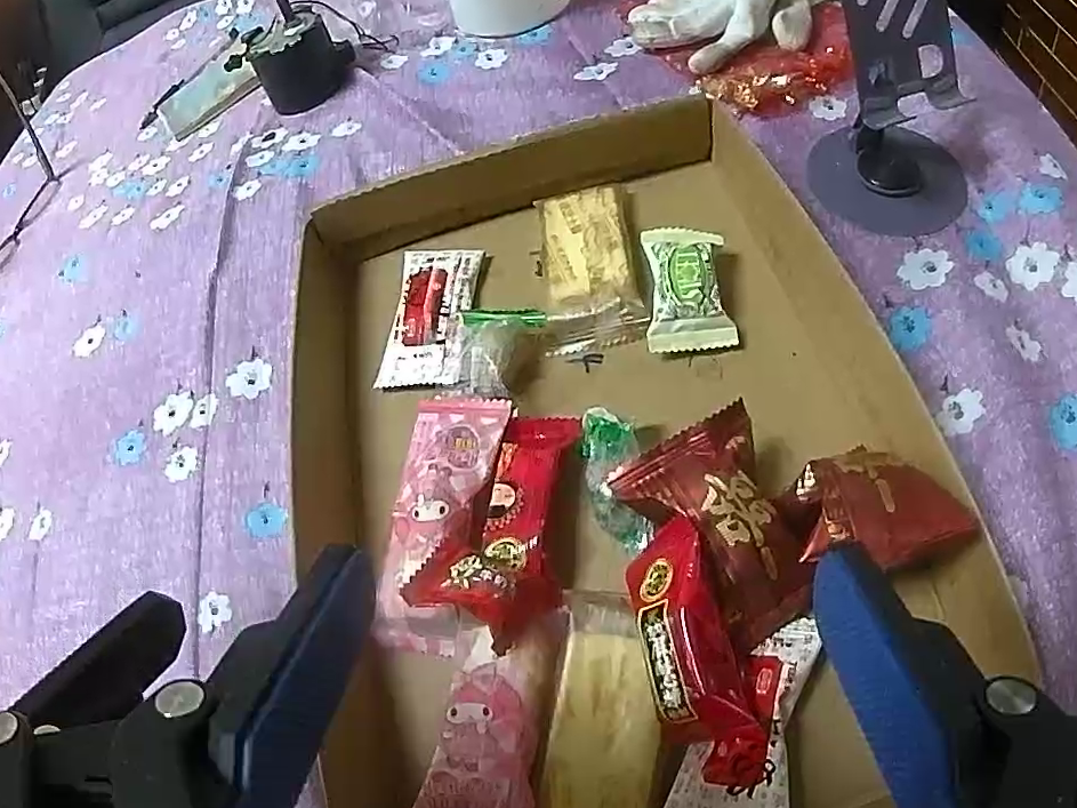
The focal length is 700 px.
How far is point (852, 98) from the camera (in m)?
0.353
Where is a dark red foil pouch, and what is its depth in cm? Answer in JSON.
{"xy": [876, 501], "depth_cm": 18.8}
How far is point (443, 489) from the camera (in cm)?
23.6
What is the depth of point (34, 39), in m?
1.190
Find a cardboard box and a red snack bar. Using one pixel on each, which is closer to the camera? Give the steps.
Cardboard box: pixel (819, 376), depth ~ 26.3 cm
Red snack bar: pixel (692, 665), depth ~ 17.7 cm
Depths: 17.7 < 26.3
Closer to the camera: red snack bar
